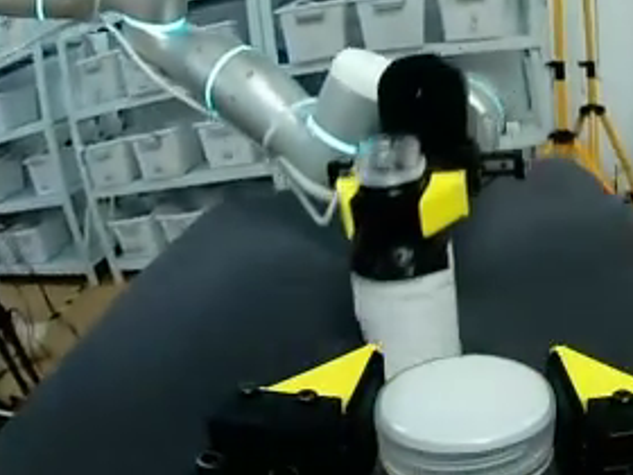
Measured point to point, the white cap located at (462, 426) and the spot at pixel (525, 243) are 49.8 centimeters apart.
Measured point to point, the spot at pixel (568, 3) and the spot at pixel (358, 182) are 219.0 centimeters apart.
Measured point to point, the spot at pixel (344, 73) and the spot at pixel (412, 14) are 138.1 centimeters apart.
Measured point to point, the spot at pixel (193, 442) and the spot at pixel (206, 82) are 41.7 centimeters apart.
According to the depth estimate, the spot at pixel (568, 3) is 181.4 centimeters from the camera.
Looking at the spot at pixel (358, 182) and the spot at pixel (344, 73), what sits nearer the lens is the spot at pixel (358, 182).
